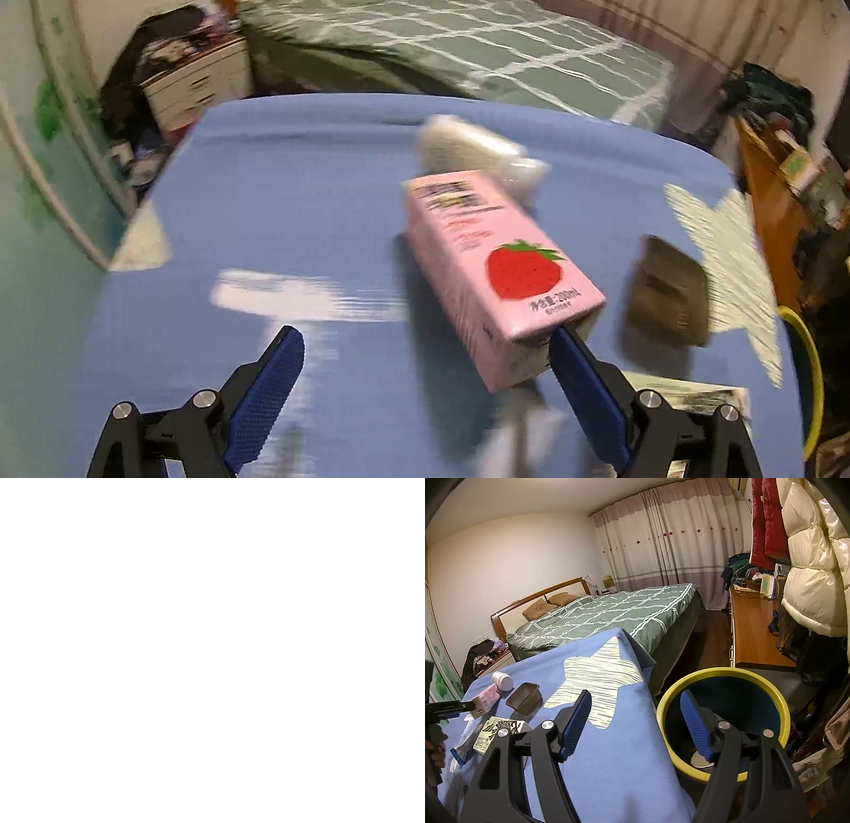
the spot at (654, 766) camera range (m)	0.14
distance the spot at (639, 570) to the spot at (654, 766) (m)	3.31
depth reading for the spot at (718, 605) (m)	2.49
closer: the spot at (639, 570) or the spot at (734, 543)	spot at (734, 543)
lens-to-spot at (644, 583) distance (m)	3.03
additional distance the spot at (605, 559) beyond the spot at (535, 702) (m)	2.88
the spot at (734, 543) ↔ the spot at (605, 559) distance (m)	2.63
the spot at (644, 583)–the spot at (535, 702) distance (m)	3.16
